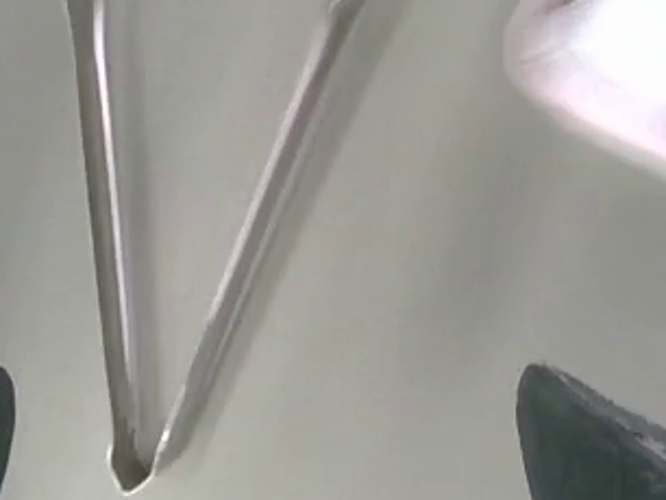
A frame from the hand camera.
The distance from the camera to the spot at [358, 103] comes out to 34.1cm.
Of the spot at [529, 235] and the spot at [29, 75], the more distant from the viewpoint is the spot at [29, 75].
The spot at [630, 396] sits 31.1cm from the camera.
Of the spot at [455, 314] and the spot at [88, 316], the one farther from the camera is the spot at [88, 316].
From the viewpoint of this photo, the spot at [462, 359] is 32.9cm away.
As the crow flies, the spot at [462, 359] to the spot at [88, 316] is 16.9cm.
